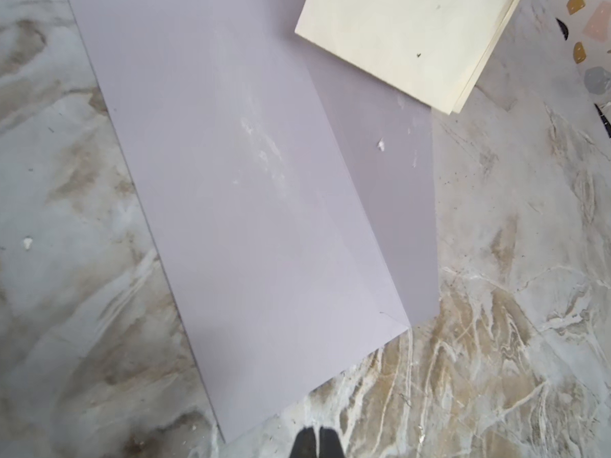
Input: How far do you reckon the surface at 437,228 is from the surface at 531,344?
Output: 107 mm.
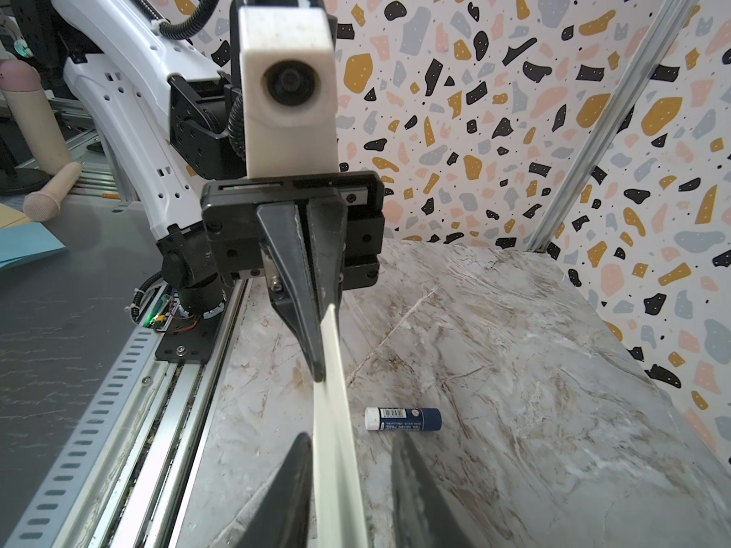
Input: How far do you reckon the surface at 335,377 is from the surface at 370,508?
Output: 302 mm.
